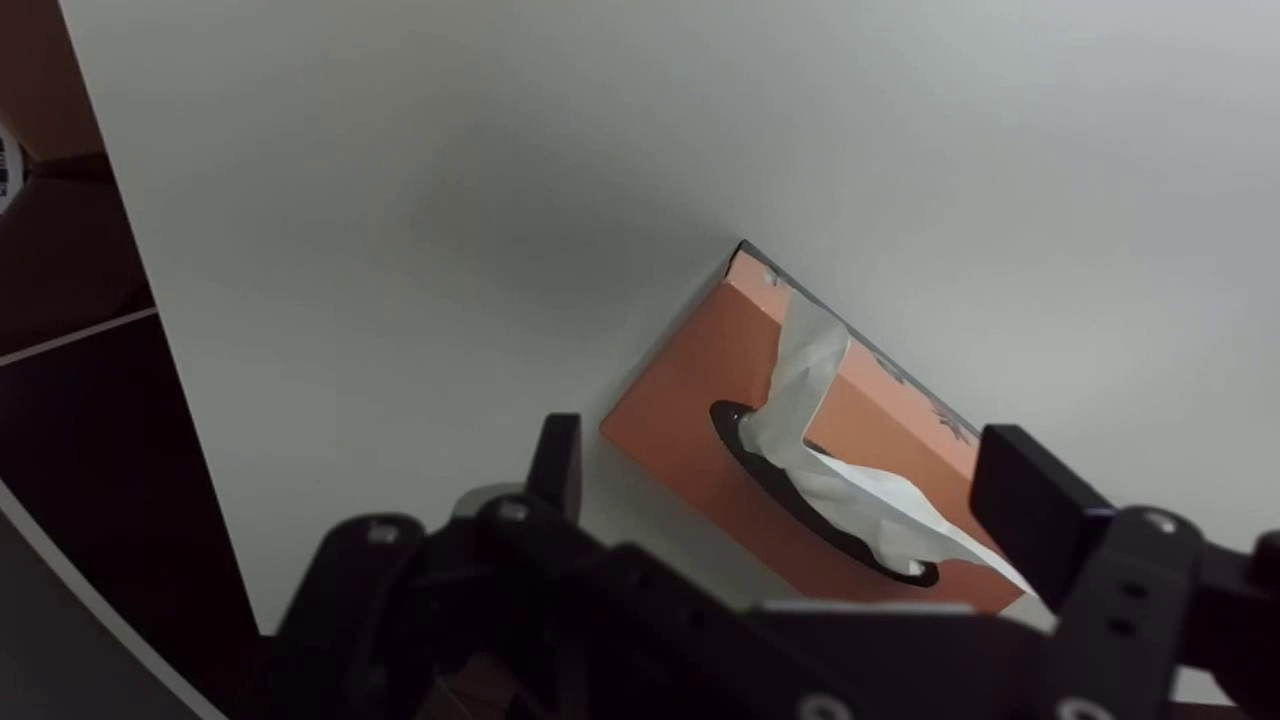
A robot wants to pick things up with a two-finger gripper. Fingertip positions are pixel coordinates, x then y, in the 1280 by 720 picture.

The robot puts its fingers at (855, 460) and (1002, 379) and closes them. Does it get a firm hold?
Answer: No

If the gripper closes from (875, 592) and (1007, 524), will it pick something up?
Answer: No

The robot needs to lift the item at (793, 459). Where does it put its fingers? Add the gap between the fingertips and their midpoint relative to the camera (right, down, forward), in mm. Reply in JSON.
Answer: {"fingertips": [[818, 544], [944, 465]], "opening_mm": 72, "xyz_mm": [113, 68, 352]}

